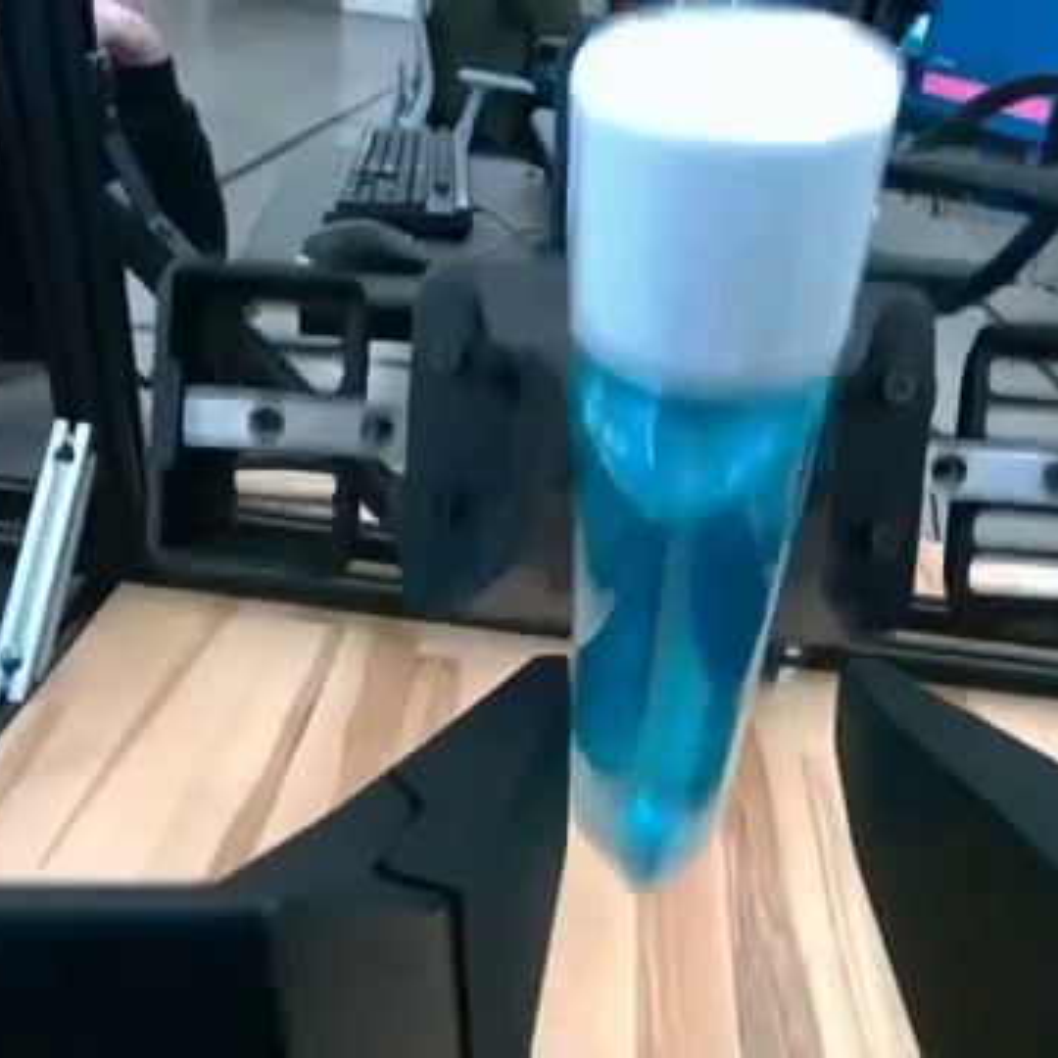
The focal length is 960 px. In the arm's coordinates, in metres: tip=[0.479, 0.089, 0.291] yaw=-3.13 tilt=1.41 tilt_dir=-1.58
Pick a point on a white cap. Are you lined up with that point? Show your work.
White cap: at (736, 101)
Spot straight below the gripper: below the image
Gap right in the image ≈ -0.011 m
Gap up in the image ≈ -0.012 m, ignoring height (the point only appears above the landing spot because of the viewpoint)
Image right, in the arm's axes = (cos(yaw), sin(yaw)) = (cos(-3.13), sin(-3.13)) = (-1.000, -0.012)
Image up, in the arm's axes = (-sin(yaw), cos(yaw)) = (0.012, -1.000)
Move = gap right * image right + gap up * image up = -0.011 * (-1.000, -0.012) + (-0.012) * (0.012, -1.000) = (0.011, 0.012) m
New position = tip + move = (0.479, 0.089) + (0.011, 0.012) = (0.490, 0.101) m
Distance to move = sqrt(0.011^2 + 0.012^2) = 0.016 m
Lined up (within 0.02 m)? 0.016 < 0.02, so yes
